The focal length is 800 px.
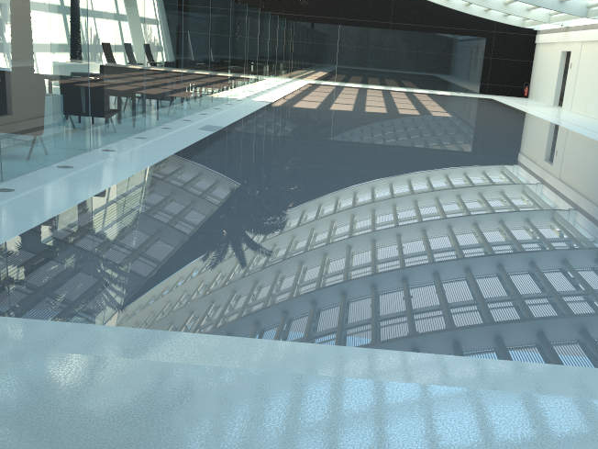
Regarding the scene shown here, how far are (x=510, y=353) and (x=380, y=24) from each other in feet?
124

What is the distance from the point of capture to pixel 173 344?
14.9 feet

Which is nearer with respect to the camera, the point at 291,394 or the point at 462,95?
the point at 291,394

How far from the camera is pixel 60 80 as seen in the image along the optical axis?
34.0ft

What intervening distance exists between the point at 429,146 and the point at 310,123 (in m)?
3.71

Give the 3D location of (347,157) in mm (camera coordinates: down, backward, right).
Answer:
(-1077, -13308, 796)

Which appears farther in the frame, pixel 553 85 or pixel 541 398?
pixel 553 85

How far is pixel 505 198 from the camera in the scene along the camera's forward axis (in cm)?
1042

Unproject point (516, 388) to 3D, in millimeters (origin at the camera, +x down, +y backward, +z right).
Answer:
(880, -4184, 1174)

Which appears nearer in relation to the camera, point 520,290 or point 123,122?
point 520,290

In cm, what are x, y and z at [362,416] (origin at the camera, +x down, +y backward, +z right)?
(90, -370, 30)

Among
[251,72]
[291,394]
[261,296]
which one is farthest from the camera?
[251,72]

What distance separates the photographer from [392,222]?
8404 millimetres

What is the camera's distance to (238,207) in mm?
8592

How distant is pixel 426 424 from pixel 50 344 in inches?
83.4

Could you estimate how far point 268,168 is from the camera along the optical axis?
11.5m

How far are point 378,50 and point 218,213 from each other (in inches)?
1297

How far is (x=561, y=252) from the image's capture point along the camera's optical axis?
299 inches

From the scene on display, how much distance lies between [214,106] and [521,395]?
17205mm

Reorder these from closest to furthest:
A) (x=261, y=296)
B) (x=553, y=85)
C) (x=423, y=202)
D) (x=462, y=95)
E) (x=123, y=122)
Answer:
(x=261, y=296)
(x=423, y=202)
(x=123, y=122)
(x=553, y=85)
(x=462, y=95)

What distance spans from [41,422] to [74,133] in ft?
26.0

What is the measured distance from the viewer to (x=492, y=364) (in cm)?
456

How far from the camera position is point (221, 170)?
434 inches
